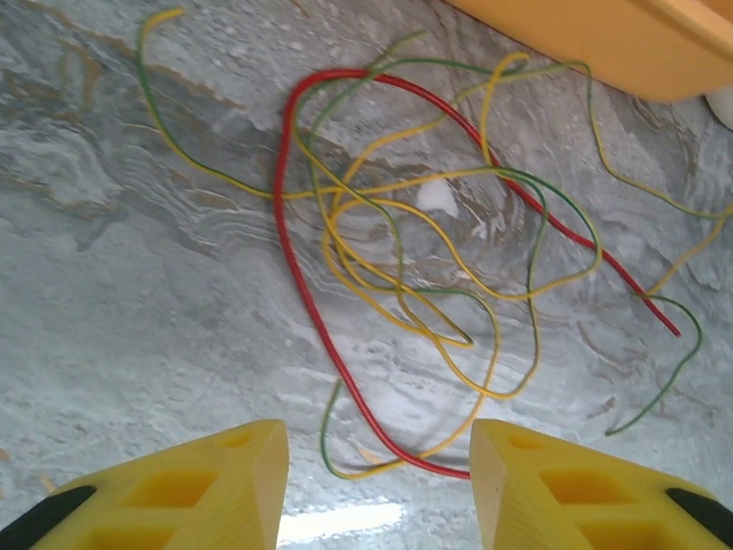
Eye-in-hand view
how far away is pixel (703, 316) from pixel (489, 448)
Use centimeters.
Around 27.9 cm, point to point.

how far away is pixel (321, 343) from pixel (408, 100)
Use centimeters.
Around 10.8 cm, point to point.

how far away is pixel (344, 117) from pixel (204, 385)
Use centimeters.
Around 11.3 cm, point to point.

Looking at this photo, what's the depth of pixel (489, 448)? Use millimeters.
Somewhere near 80 mm.

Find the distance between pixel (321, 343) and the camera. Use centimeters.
17.1 cm or so.

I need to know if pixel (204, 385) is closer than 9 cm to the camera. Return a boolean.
False

